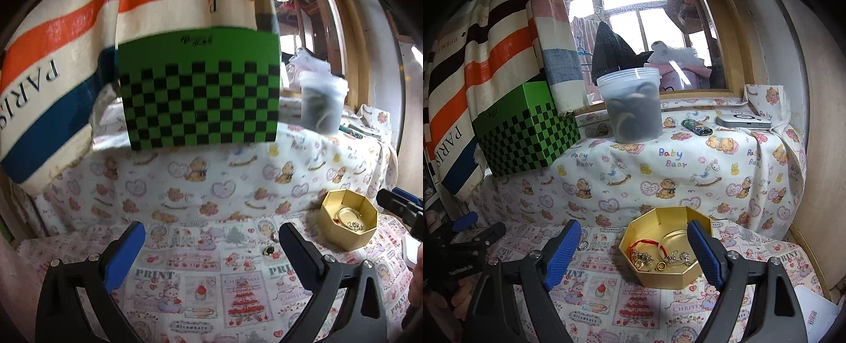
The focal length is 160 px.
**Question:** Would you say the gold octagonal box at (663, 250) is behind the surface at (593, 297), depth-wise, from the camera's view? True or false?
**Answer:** true

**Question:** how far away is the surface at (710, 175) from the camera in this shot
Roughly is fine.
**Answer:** 211 millimetres

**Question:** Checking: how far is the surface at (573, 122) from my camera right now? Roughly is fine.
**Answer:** 297 millimetres

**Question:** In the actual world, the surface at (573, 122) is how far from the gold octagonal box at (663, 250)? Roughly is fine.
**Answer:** 285 millimetres

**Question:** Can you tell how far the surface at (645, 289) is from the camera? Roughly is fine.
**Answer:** 169 millimetres

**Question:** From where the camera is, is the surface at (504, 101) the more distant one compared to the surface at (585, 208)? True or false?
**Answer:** false

